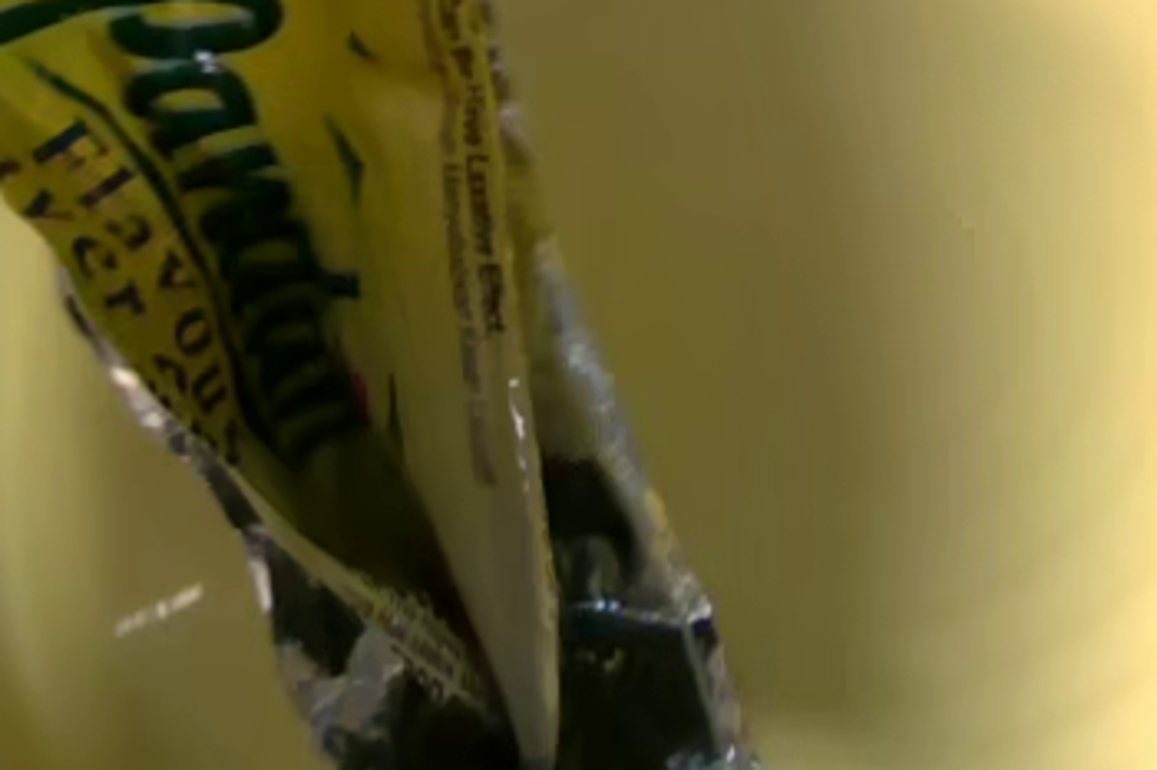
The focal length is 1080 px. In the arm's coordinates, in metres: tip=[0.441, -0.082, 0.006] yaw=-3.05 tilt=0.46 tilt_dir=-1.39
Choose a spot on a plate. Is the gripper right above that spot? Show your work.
Plate: pixel (1042, 47)
Spot straight below the gripper: (510, 691)
Error right in the image ≈ 0.049 m
Error up in the image ≈ 0.060 m
Image right, in the arm's axes = (cos(yaw), sin(yaw)) = (cos(-3.05), sin(-3.05)) = (-0.996, -0.091)
Image up, in the arm's axes = (-sin(yaw), cos(yaw)) = (0.091, -0.996)
Move = error right * image right + error up * image up = 0.049 * (-0.996, -0.091) + 0.060 * (0.091, -0.996) = (-0.043, -0.064) m
Target = tip + move = (0.441, -0.082) + (-0.043, -0.064) = (0.398, -0.146) m
Length of the move = sqrt((-0.043)^2 + (-0.064)^2) = 0.077 m
Lined up (within 0.02 m)? 0.077 >= 0.02, so no
